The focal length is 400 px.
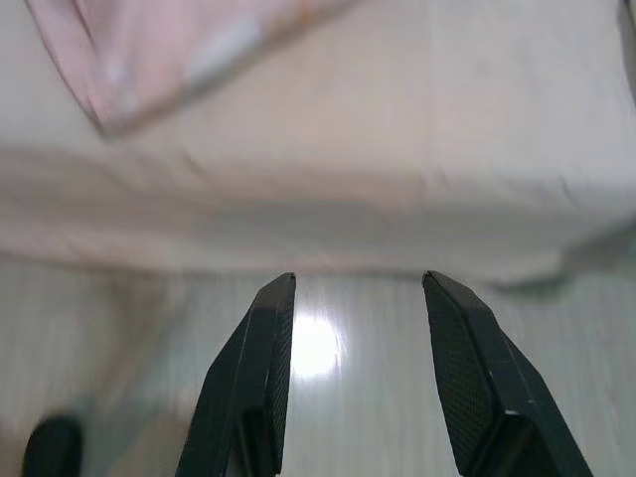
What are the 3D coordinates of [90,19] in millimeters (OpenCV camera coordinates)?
(-176, -167, 312)

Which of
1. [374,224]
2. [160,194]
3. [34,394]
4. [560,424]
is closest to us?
[560,424]

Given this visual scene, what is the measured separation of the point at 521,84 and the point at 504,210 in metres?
0.13

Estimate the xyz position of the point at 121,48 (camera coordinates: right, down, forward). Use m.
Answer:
(-0.135, -0.129, 0.277)

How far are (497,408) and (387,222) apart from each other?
368 mm

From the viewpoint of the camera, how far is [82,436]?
1.994 ft

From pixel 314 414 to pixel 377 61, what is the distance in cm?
52.7

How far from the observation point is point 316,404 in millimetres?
652

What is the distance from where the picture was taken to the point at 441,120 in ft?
1.25

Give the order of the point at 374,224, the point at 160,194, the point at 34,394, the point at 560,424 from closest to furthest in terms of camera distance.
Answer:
the point at 560,424 < the point at 160,194 < the point at 374,224 < the point at 34,394

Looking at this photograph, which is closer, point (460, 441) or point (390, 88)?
point (460, 441)

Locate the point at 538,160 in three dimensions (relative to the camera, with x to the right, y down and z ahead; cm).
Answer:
(20.8, -7.1, 38.3)

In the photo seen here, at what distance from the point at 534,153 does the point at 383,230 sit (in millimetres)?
165

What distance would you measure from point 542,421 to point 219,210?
372mm

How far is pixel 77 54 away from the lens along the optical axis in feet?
1.09

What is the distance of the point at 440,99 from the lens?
385mm

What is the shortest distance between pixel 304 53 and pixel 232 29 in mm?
94

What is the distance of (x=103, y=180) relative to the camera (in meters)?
0.35

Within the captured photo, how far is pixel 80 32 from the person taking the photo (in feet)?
1.10

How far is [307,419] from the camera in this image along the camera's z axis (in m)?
0.64

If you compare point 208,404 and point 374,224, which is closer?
point 208,404

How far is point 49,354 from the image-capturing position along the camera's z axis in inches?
24.56

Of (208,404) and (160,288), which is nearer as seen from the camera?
(208,404)
